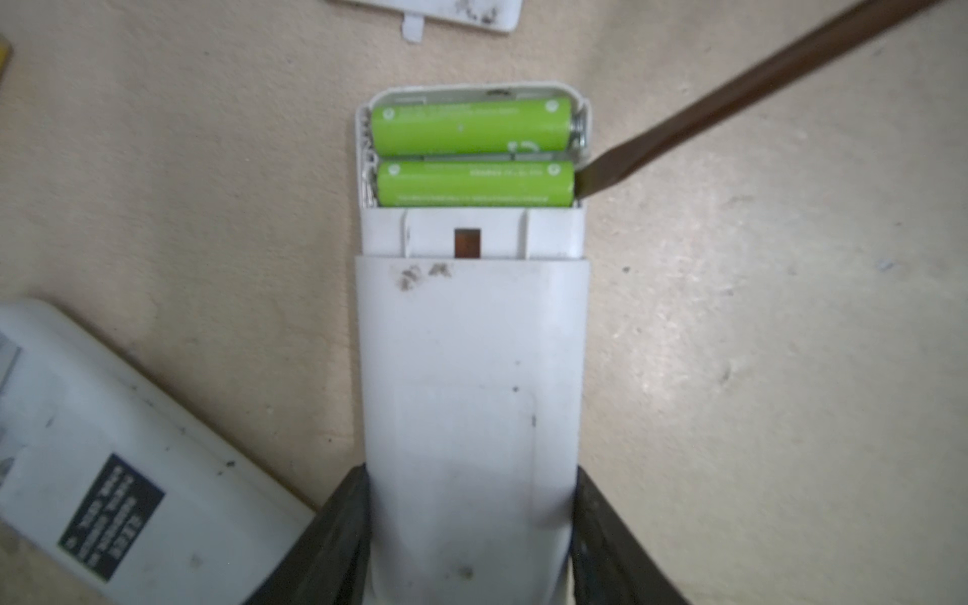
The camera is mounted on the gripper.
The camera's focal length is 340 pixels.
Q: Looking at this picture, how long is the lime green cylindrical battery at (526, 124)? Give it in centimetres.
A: 4.2 centimetres.
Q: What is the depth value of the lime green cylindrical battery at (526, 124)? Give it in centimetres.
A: 6.7 centimetres.
